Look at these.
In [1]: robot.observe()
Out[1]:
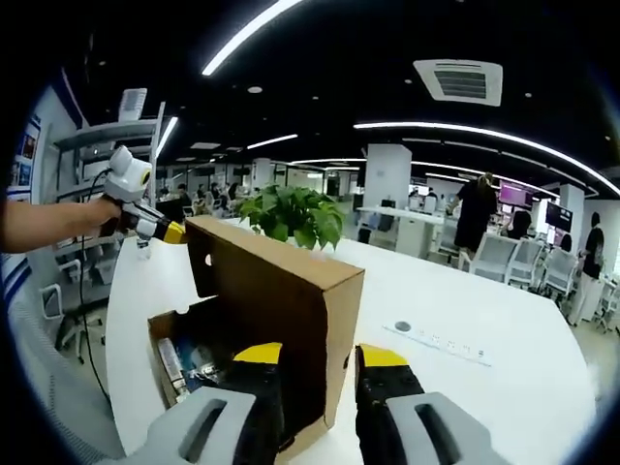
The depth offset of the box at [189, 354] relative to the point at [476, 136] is -9.2 feet.
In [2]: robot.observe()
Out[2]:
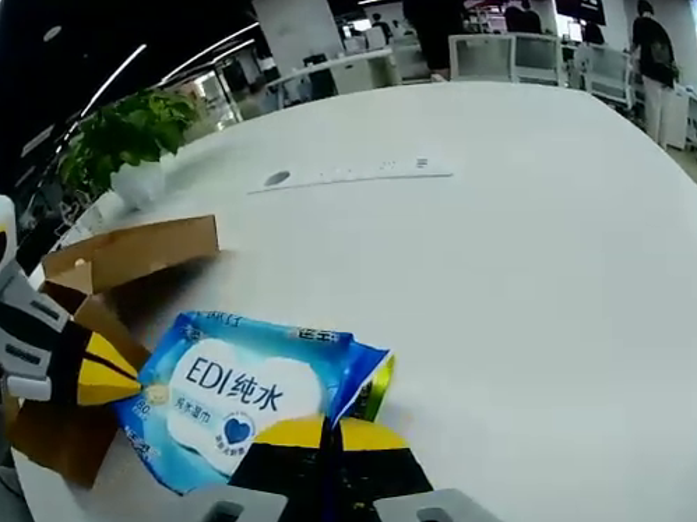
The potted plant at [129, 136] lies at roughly 1.6 feet from the camera.
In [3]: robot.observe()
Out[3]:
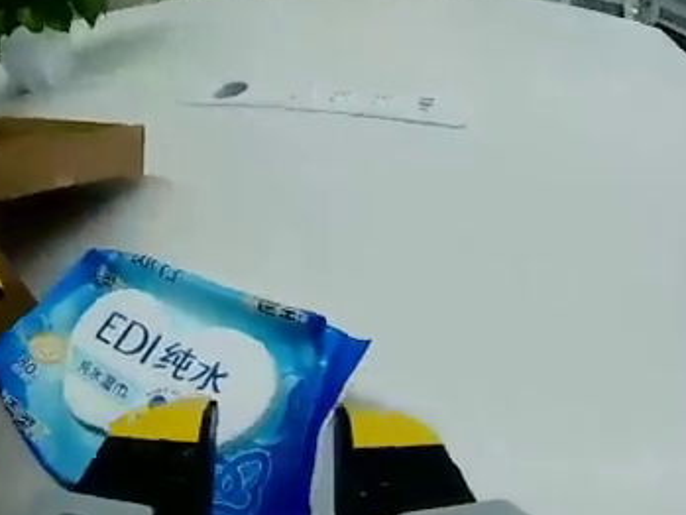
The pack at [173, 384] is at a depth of 0.5 feet.
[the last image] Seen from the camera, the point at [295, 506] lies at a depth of 0.4 feet.
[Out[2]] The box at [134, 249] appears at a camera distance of 0.7 feet.
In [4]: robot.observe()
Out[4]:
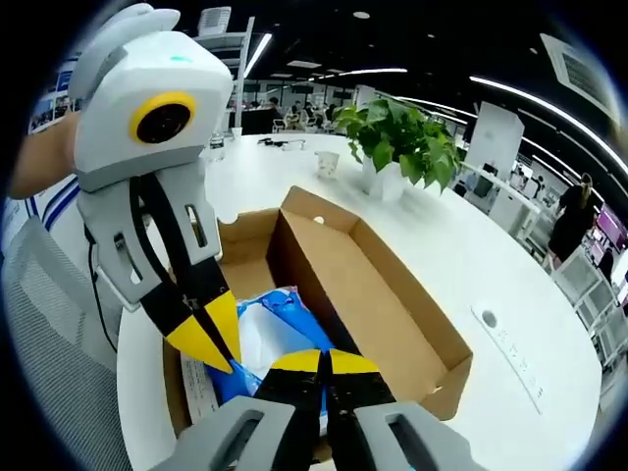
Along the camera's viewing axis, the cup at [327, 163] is 2.0 feet out.
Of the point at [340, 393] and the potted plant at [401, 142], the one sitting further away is the potted plant at [401, 142].
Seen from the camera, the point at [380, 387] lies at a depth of 0.2 feet.
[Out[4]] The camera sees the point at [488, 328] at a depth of 0.9 feet.
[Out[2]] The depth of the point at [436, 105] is 1.8 feet.
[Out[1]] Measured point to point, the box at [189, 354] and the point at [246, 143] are 20.7 feet apart.
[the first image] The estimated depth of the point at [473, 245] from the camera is 6.6 feet.
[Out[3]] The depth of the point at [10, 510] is 0.4 feet.
